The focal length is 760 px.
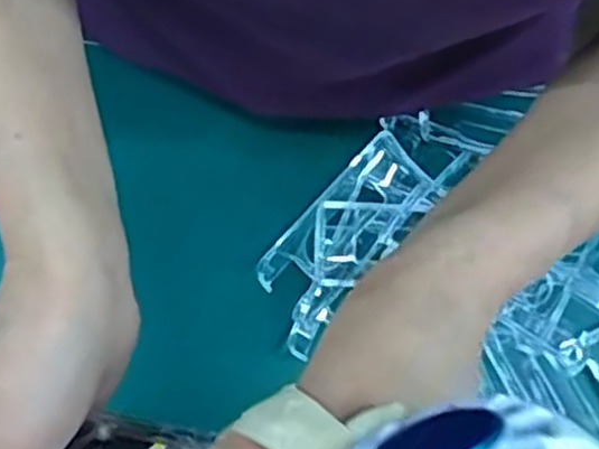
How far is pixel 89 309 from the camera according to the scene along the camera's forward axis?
0.720 feet

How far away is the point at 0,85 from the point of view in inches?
9.26

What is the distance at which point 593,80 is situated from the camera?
11.81 inches

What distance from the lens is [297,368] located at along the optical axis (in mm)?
406

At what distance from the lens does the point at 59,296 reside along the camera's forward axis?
215 millimetres

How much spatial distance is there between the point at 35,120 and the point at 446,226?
13.6 centimetres

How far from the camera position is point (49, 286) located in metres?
0.215

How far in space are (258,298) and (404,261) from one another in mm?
202

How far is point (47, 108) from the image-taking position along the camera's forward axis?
245 millimetres

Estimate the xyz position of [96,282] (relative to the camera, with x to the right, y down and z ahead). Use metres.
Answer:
(-0.062, 0.018, 0.225)

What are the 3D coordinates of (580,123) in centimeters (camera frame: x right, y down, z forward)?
(9.4, -3.5, 28.4)

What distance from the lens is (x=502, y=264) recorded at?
250 mm

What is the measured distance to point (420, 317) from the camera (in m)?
0.222

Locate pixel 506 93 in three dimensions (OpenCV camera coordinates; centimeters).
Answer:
(11.2, -7.4, 45.0)
